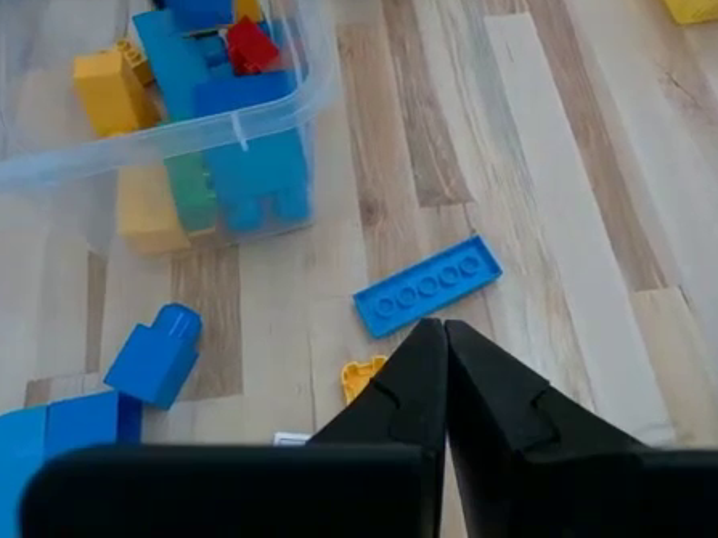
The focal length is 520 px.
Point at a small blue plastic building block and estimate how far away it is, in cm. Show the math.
Pixel: (461, 270)
Opposite edges: (363, 318), (491, 254)
Span in pixels = √((491 − 363)² + (318 − 254)²) = 143 px
Real span ≈ 9.7 cm
Distance from the camera = focal length × real span ÷ span in pixels = 520 × 9.7 ÷ 143 = 35.3 cm
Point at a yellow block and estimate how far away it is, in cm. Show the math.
Pixel: (150, 230)
Opposite edges: (117, 220), (172, 202)
Span in pixels = √((172 − 117)² + (220 − 202)²) = 58 px
Real span ≈ 3.5 cm
Distance from the camera = focal length × real span ÷ span in pixels = 520 × 3.5 ÷ 58 = 31.4 cm
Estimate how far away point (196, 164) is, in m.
0.307
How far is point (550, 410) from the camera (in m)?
0.067
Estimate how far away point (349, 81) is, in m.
0.429
